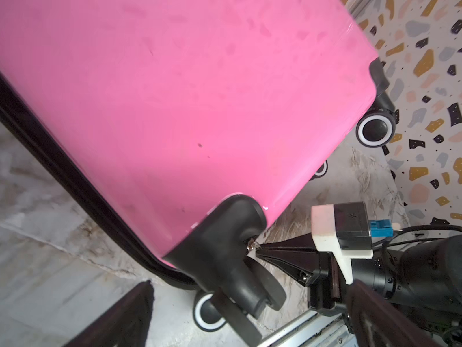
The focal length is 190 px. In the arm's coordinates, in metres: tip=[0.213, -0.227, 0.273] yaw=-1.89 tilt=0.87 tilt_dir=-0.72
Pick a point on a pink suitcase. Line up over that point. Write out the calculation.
Pink suitcase: pixel (182, 109)
Where the gripper would land: (184, 258)
Offset right in the picture ≈ -0.040 m
Offset up in the picture ≈ 0.095 m
Picture right, in the arm's axes = (cos(yaw), sin(yaw)) = (cos(-1.89), sin(-1.89)) = (-0.314, -0.949)
Picture up, in the arm's axes = (-sin(yaw), cos(yaw)) = (0.949, -0.314)
Move = offset right × picture right + offset up × picture up = -0.040 × (-0.314, -0.949) + 0.095 × (0.949, -0.314) = (0.103, 0.008) m
New position = tip + move = (0.213, -0.227) + (0.103, 0.008) = (0.316, -0.219) m
Distance to move = √(0.103² + 0.008²) = 0.103 m
Lined up before the move (within 0.02 m)? 0.103 ≥ 0.02, so no
